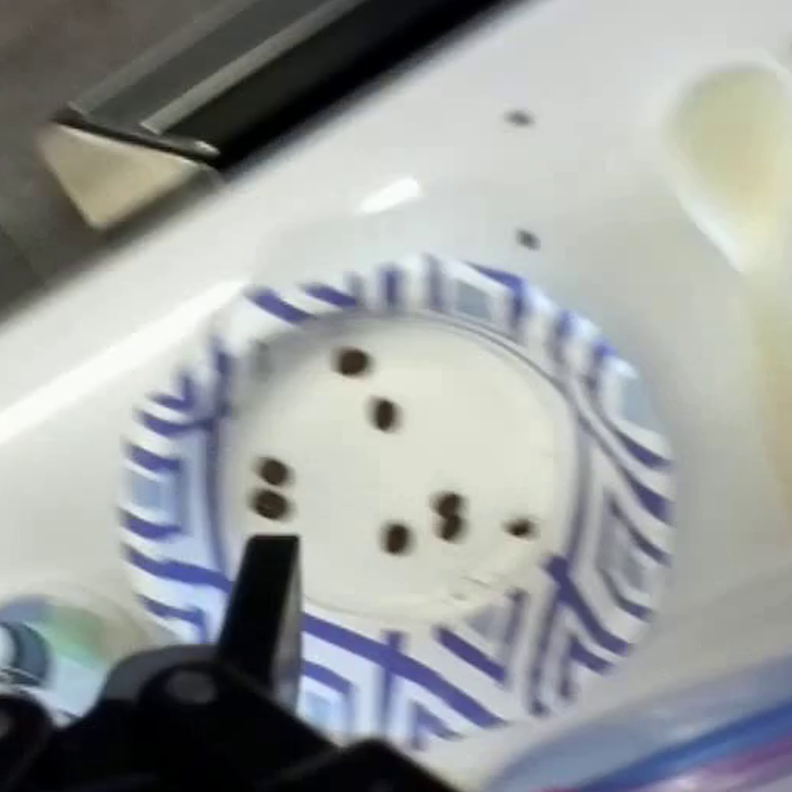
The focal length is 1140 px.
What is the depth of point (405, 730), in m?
0.339
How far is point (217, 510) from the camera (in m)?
0.342
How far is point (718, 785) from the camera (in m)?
0.351
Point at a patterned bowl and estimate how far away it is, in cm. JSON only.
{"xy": [403, 416], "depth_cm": 33.3}
